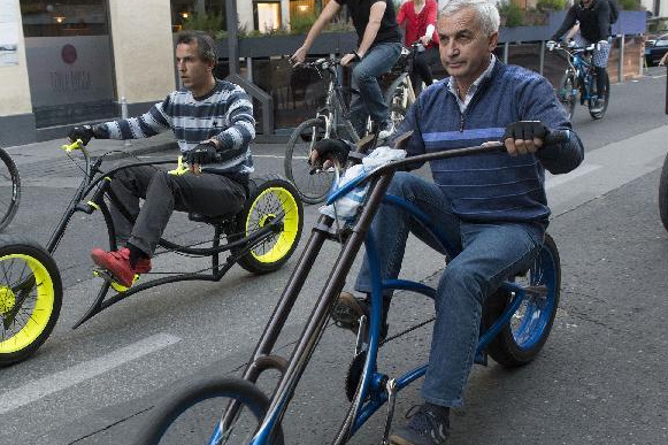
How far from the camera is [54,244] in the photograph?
13.9 ft

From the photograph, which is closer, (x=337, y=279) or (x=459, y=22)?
(x=337, y=279)

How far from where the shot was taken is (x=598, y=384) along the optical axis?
3666 millimetres

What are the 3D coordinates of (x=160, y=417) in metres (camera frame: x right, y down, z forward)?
(-0.46, 0.52, 2.20)

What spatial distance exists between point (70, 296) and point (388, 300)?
100 inches

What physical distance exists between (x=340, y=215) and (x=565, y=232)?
3.72 metres

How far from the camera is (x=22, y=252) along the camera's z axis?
153 inches

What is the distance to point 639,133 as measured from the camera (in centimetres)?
1082

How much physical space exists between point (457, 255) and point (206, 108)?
6.87 feet

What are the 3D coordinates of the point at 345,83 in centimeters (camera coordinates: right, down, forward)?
(13, -162, 1002)

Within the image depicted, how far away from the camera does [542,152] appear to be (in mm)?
3028

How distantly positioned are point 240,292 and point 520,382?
6.20 feet

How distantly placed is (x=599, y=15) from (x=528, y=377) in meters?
10.0

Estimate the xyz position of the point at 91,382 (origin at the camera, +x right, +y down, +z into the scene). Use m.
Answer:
(-1.09, 0.72, 3.71)

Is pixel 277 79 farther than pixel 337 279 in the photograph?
Yes

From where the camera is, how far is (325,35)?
1166cm

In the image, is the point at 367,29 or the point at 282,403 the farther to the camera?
the point at 367,29

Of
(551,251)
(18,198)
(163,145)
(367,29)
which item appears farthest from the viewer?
(163,145)

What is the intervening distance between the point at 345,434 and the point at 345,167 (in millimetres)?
1043

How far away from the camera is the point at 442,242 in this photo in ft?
10.9

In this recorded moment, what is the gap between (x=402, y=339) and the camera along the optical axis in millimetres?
4171

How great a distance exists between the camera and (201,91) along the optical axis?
4.73m

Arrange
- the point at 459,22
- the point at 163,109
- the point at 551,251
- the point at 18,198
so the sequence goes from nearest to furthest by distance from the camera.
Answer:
the point at 459,22
the point at 551,251
the point at 163,109
the point at 18,198
